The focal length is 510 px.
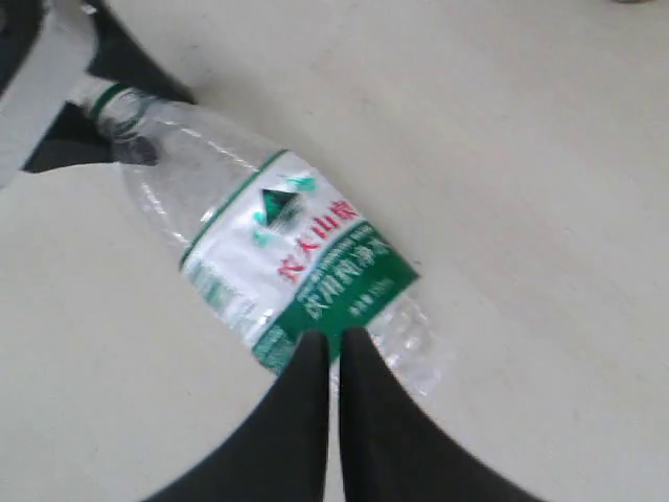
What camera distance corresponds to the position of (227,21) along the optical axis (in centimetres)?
29.0

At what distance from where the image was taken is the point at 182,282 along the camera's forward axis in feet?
0.971

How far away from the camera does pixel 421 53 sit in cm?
25.7

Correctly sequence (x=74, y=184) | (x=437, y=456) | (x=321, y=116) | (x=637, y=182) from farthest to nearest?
(x=74, y=184) → (x=321, y=116) → (x=637, y=182) → (x=437, y=456)

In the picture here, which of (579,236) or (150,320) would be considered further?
(150,320)

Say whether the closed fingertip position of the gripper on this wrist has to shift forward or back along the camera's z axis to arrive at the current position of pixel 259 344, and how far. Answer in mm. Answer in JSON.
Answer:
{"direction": "forward", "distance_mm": 99}

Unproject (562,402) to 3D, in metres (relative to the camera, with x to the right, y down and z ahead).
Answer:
(0.104, 0.078, 0.236)

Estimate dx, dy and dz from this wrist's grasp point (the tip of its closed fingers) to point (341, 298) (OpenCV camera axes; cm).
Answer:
(0.4, -0.4, 9.2)

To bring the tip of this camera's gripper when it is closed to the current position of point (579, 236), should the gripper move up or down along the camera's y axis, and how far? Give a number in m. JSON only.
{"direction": "up", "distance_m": 0.029}

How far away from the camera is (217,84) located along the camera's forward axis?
0.292m

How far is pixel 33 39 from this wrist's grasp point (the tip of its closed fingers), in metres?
0.132

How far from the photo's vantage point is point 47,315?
0.325 meters

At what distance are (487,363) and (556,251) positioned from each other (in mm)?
61

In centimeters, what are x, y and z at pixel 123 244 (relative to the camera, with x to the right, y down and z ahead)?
(-12.5, 0.9, 30.9)

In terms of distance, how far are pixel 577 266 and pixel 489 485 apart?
0.643 feet

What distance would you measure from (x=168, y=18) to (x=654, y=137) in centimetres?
26.1

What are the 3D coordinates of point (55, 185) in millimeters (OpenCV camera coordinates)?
(-173, -28, 325)

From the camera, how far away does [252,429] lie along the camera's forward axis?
76mm

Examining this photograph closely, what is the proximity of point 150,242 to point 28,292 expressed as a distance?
0.096m

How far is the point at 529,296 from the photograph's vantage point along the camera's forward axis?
9.48 inches

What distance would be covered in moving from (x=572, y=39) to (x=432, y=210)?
0.099 meters

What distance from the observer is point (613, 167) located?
0.230 metres

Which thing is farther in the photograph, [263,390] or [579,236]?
[263,390]

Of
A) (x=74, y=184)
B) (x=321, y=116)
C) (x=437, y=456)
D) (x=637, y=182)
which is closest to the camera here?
(x=437, y=456)

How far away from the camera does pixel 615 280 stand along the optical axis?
23.0 centimetres

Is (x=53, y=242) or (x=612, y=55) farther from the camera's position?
(x=53, y=242)
